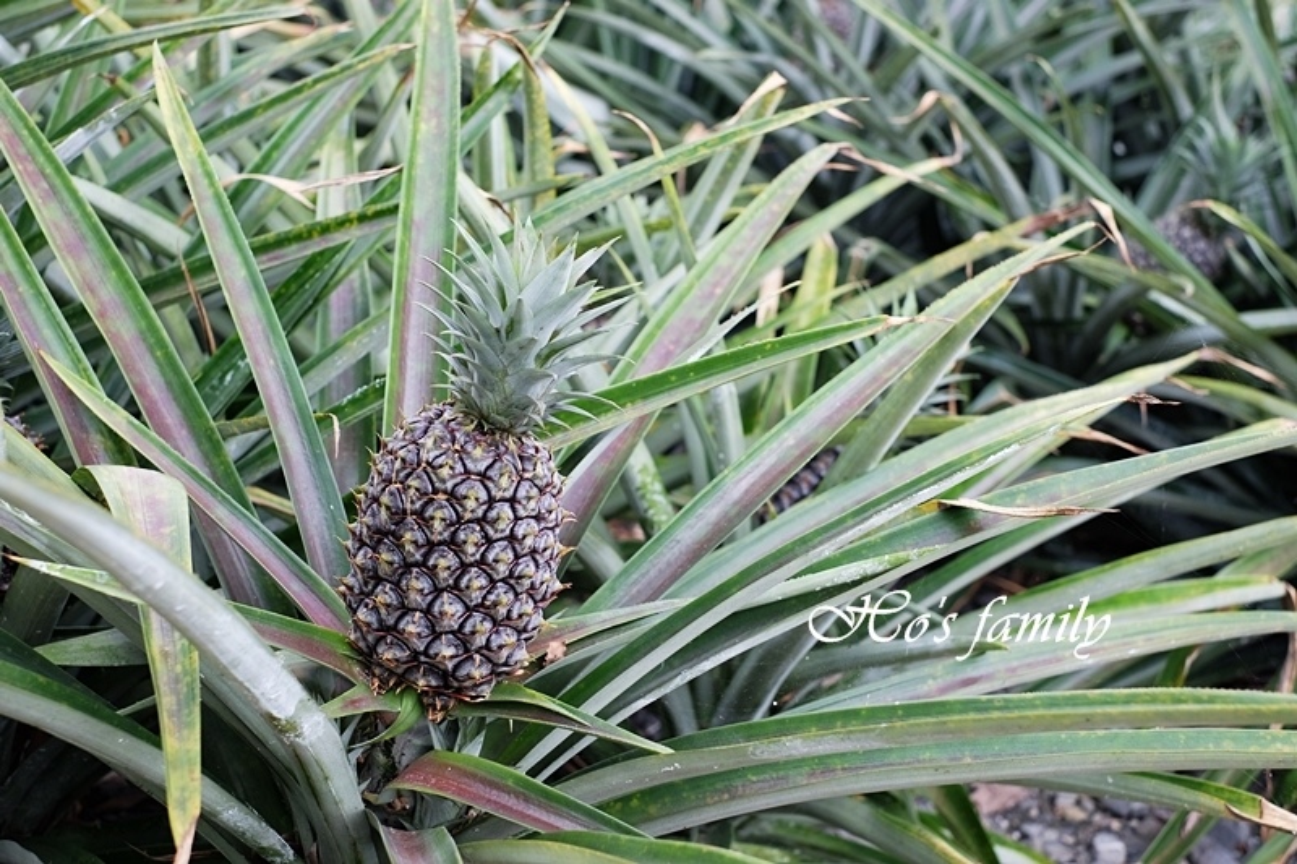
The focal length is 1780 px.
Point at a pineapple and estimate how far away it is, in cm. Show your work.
Position in the image: (472, 485)
Endpoints: (428, 714), (535, 232)
Span in the image = sqrt((535 - 428)^2 + (714 - 232)^2) = 494 px
Real span: about 28.0 cm
Depth = focal length * real span / span in the image = 1780 * 28.0 / 494 = 100.9 cm
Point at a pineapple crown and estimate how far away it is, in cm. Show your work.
Position in the image: (517, 326)
Endpoints: (498, 427), (535, 229)
Span in the image = sqrt((535 - 498)^2 + (427 - 229)^2) = 201 px
Real span: about 11.3 cm
Depth = focal length * real span / span in the image = 1780 * 11.3 / 201 = 100.1 cm
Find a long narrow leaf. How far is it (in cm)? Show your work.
Position in the image: (261, 341)
Endpoints: (154, 49), (339, 574)
Span in the image = sqrt((339 - 154)^2 + (574 - 49)^2) = 557 px
Real span: about 34.5 cm
Depth = focal length * real span / span in the image = 1780 * 34.5 / 557 = 110.3 cm
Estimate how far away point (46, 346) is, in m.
1.07
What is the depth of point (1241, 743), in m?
1.03
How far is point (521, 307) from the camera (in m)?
0.98
